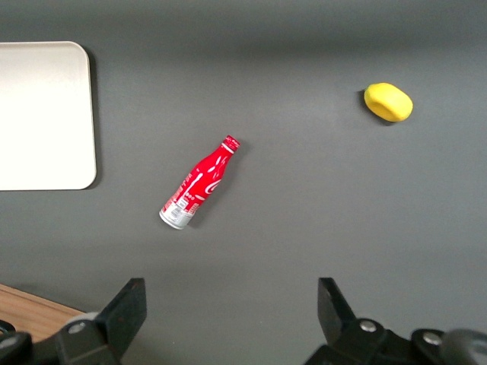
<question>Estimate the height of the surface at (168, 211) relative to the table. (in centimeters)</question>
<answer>3.4</answer>
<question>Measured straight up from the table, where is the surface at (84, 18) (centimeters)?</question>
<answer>0.0</answer>
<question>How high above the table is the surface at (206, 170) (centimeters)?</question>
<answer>4.3</answer>
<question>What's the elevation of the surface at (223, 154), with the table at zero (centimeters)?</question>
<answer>3.8</answer>
